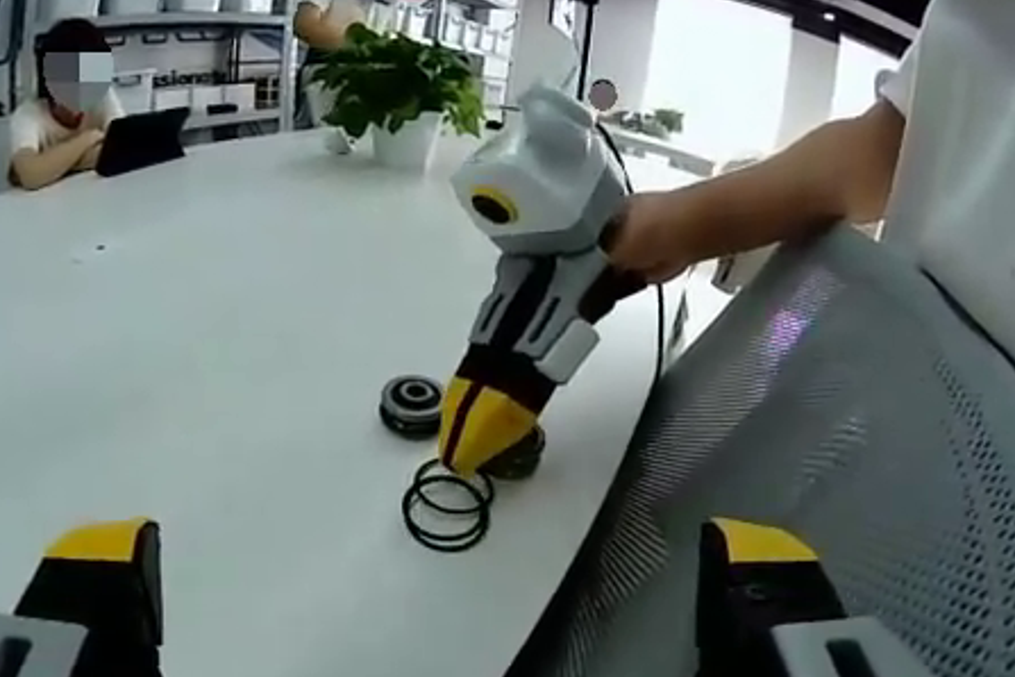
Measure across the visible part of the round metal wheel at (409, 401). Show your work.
Actual span ~ 3.9 cm
Endpoints: (409, 375), (409, 437)
Span in the image = 437 - 375 = 62 px
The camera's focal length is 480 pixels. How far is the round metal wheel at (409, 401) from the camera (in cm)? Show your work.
Depth = focal length * actual span / span in the image = 480 * 3.9 / 62 = 30.2 cm
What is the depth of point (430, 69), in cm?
86.1
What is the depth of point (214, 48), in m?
2.461
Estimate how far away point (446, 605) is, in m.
0.189
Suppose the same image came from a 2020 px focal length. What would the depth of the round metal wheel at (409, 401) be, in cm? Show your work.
Depth = focal length * actual span / span in the image = 2020 * 3.9 / 62 = 127.1 cm
